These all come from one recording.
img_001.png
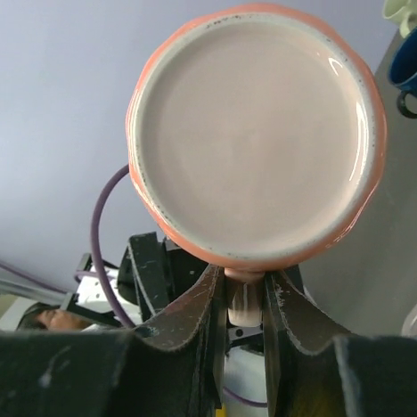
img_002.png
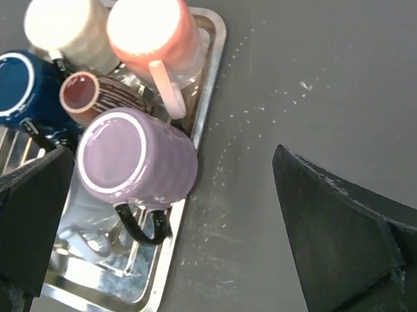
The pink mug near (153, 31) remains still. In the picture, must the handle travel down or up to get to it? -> Up
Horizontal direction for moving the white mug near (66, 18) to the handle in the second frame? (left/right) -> Right
